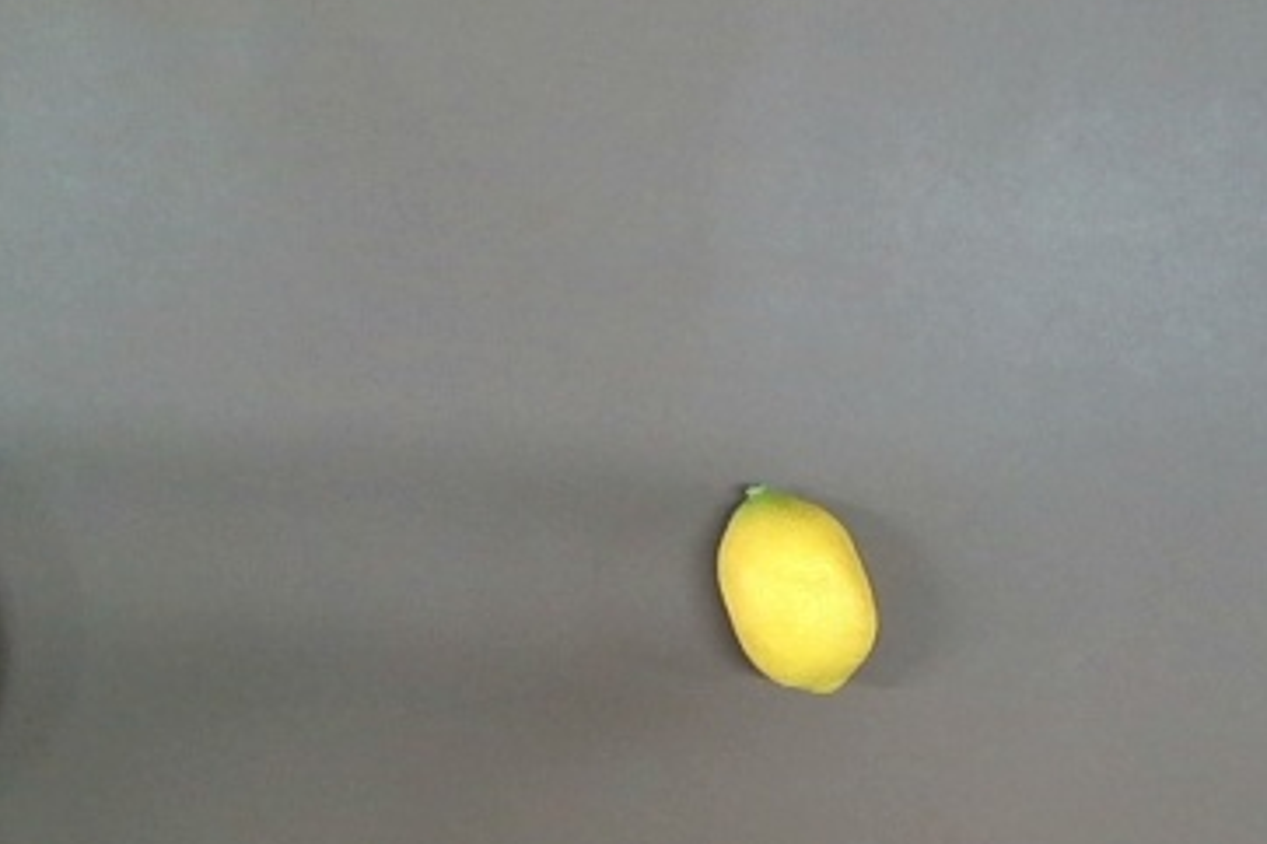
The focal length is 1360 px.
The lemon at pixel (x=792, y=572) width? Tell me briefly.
The width across the lemon at pixel (x=792, y=572) works out to 2.3in.

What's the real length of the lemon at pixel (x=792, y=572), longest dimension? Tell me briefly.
The estimated length of the lemon at pixel (x=792, y=572) is 3.5in.

